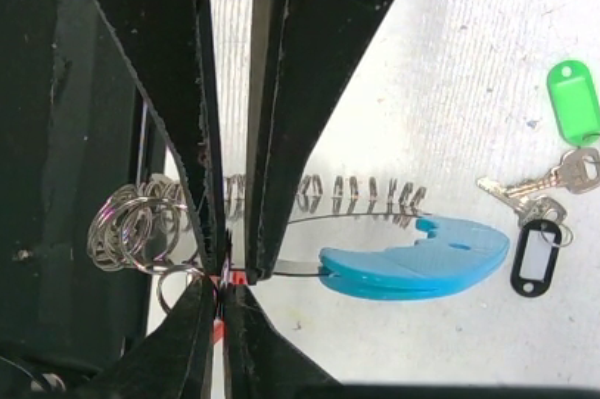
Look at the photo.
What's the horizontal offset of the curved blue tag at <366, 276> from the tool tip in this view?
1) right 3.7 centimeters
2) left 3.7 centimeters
1
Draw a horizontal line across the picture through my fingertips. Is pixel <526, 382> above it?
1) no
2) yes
1
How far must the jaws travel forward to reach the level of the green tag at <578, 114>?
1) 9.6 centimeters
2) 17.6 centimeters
2
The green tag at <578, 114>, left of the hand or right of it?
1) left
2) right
2
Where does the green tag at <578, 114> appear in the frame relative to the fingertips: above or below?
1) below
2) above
2
